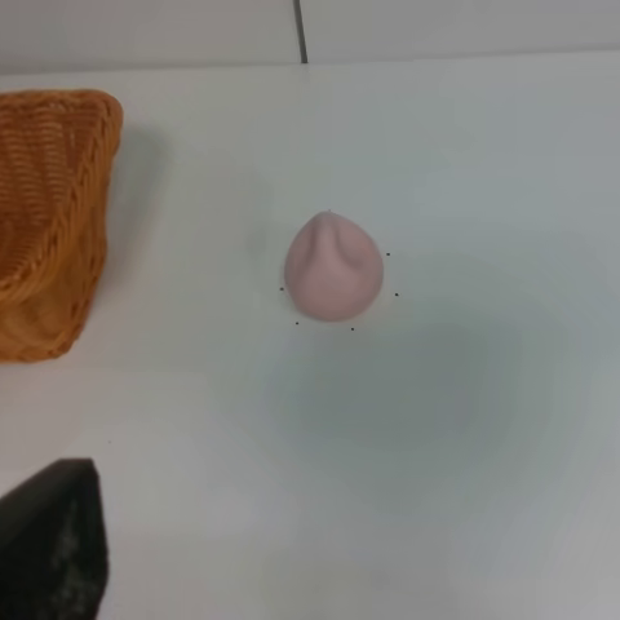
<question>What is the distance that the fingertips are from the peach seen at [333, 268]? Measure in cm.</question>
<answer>36.8 centimetres, roughly.</answer>
